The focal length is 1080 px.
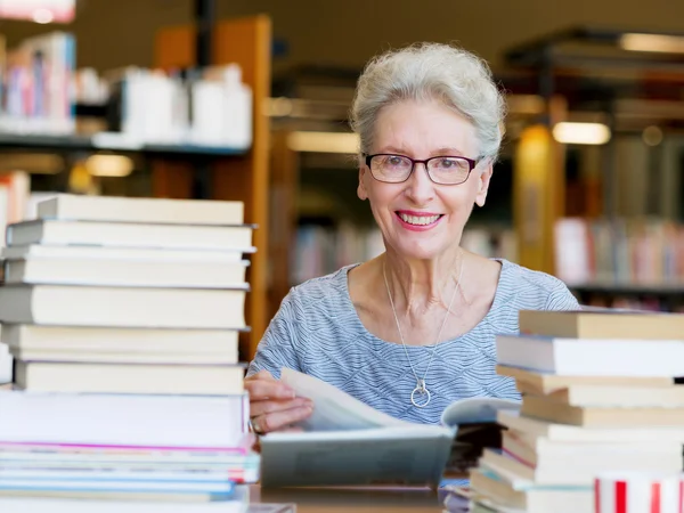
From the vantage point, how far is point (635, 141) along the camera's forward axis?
35.2 feet

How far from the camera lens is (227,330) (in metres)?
1.10

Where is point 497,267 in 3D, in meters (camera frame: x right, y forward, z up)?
(0.31, 2.14, -0.02)

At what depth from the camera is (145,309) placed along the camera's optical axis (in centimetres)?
110

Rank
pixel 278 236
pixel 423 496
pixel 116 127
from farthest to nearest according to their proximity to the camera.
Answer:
pixel 278 236, pixel 116 127, pixel 423 496

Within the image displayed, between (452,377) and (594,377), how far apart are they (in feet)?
2.96

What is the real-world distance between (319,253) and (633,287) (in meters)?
1.99

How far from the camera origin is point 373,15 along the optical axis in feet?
30.6

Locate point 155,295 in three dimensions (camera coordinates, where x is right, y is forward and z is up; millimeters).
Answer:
(-190, 1099, -40)

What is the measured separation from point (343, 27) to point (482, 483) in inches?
333

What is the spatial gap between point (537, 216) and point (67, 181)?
2599 millimetres

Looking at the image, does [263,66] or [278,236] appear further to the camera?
[278,236]

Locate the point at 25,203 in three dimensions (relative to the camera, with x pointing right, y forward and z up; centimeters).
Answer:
(-127, 432, 21)

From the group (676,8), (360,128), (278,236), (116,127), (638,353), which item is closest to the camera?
(638,353)

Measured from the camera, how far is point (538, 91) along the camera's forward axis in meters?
6.12

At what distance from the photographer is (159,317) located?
1.10 metres

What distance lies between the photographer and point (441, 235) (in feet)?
6.29

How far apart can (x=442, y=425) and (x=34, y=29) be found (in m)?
8.89

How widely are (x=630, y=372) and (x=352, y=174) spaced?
10134mm

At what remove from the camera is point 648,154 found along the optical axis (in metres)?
10.6

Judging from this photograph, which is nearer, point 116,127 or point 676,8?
point 116,127

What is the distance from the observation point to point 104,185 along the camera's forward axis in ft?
40.7

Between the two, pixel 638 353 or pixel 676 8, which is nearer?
pixel 638 353
